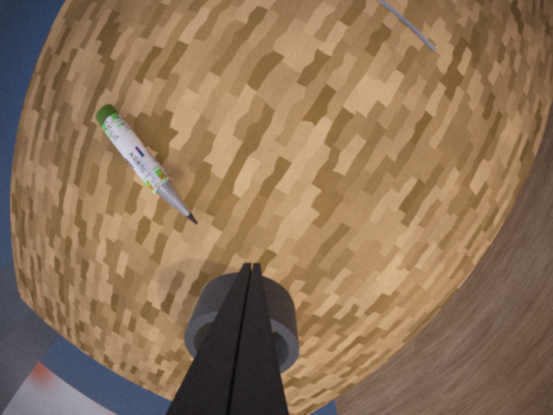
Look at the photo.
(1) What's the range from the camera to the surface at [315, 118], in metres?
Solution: Approx. 0.16 metres
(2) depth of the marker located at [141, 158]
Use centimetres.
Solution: Approx. 15 centimetres
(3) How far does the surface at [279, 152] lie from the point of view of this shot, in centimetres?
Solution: Approx. 17 centimetres
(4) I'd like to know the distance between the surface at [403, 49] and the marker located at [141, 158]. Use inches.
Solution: Approx. 8 inches
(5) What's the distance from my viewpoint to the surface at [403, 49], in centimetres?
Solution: Approx. 14 centimetres
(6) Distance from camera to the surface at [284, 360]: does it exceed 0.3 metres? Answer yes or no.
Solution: No
